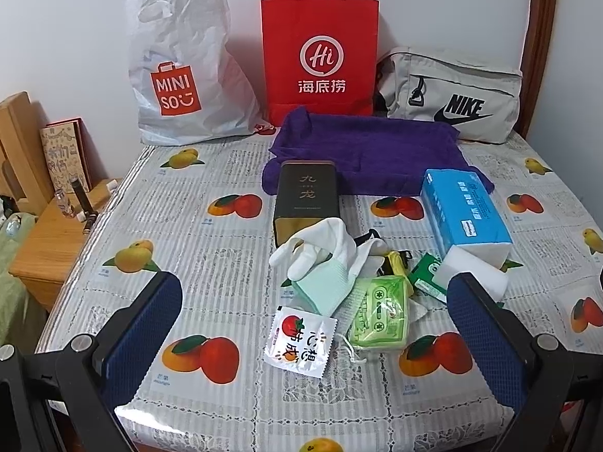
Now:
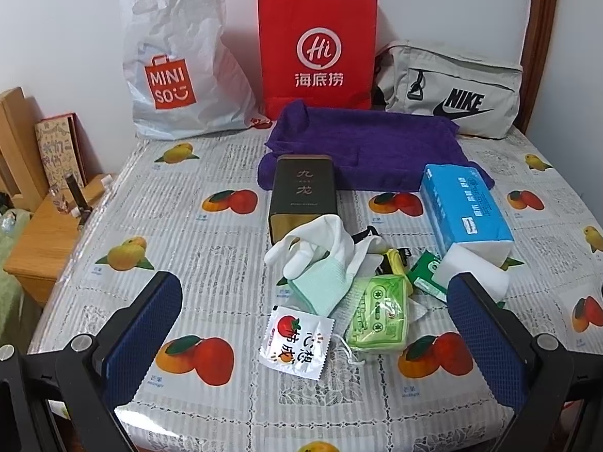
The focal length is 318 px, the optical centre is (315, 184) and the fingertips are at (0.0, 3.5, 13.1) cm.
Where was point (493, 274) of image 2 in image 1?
[493, 276]
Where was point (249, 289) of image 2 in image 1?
[254, 290]
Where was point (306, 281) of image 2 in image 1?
[310, 283]
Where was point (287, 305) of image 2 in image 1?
[291, 305]
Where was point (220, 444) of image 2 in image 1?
[225, 440]
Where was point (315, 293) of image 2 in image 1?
[318, 294]
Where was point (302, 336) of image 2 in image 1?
[306, 335]
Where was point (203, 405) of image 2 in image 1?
[208, 403]
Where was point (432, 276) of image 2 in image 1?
[433, 277]
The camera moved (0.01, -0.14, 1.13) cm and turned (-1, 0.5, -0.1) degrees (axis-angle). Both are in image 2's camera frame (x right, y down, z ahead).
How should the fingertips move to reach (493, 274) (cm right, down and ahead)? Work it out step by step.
Match in image 1: (493, 276)
Lens distortion: too large to triangulate
Depth by eye ≈ 28.6 cm
Right of the camera ≈ 18.7 cm
Down from the camera ≈ 9.5 cm
Offset = (right, down, depth) - fingertips = (18.7, 9.5, 28.6) - (0.0, 3.5, 13.1) = (18.7, 6.0, 15.5) cm
Is that point where the fingertips would close? no
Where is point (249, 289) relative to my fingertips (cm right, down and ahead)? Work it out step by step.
Match in image 1: (254, 290)
Lens distortion: small
With the camera's turn undone = (254, 290) rotated by (1, -0.5, 0.1) degrees = (251, 284)
Shift in y = 284 - 289 = -5 px, too small to triangulate
Depth by eye ≈ 34.0 cm
Right of the camera ≈ -7.4 cm
Down from the camera ≈ 11.9 cm
Offset = (right, down, depth) - fingertips = (-7.4, 11.9, 34.0) - (0.0, 3.5, 13.1) = (-7.4, 8.4, 20.9) cm
Is that point where the fingertips would close? no
